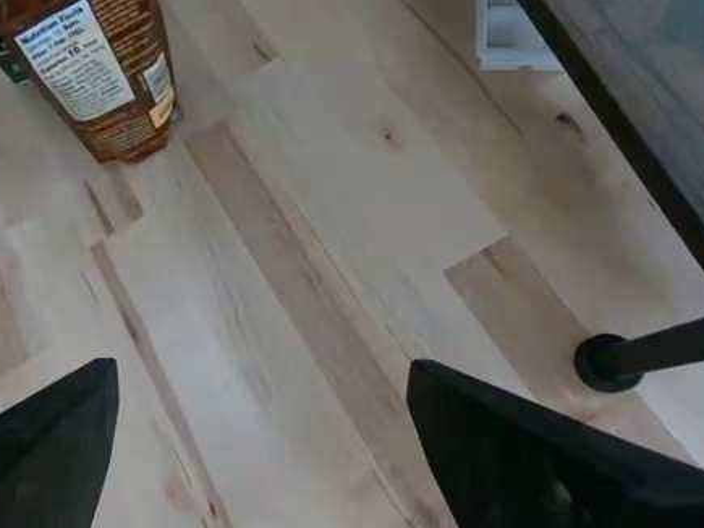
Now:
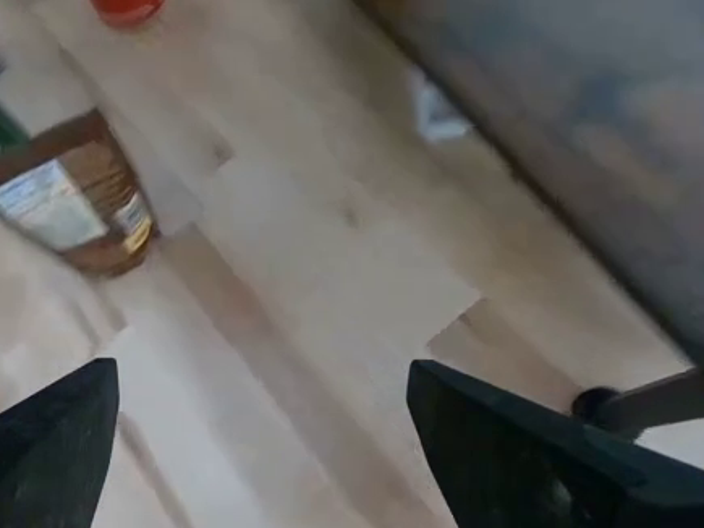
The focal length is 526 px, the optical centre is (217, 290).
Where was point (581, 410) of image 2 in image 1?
[585, 355]
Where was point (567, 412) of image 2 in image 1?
[570, 354]
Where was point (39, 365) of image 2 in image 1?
[47, 243]
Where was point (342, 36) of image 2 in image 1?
out of view
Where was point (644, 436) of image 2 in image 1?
[644, 382]
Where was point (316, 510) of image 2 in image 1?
[309, 416]
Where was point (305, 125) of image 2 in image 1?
[354, 35]
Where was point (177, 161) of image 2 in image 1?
[214, 54]
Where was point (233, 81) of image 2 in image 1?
out of view
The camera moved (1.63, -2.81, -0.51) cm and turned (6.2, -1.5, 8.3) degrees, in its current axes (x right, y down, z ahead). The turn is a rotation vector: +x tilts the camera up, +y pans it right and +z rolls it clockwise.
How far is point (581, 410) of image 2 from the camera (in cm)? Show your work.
In image 1: (585, 355)
Lens distortion: small
With the camera's turn undone = (585, 355) rotated by (-6.2, 1.5, -8.3) degrees = (621, 358)
Disparity in y = 358 − 410 = -52 px
Pixels from centre = 358 − 290 = 68 px
Depth = (focal length × move down − pixels from centre × move ahead) ÷ disparity = (526 × (-2.81) − 68 × (-0.51)) ÷ (-52) = (-1478.06 − (-34.68)) ÷ (-52) = -1443.38 ÷ (-52) = 27.8 cm
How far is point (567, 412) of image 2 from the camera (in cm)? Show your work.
In image 1: (570, 354)
Lens distortion: small
With the camera's turn undone = (570, 354) rotated by (-6.2, 1.5, -8.3) degrees = (605, 359)
Disparity in y = 359 − 412 = -53 px
Pixels from centre = 359 − 290 = 69 px
Depth = (focal length × move down − pixels from centre × move ahead) ÷ disparity = (526 × (-2.81) − 69 × (-0.51)) ÷ (-53) = (-1478.06 − (-35.19)) ÷ (-53) = -1442.87 ÷ (-53) = 27.2 cm
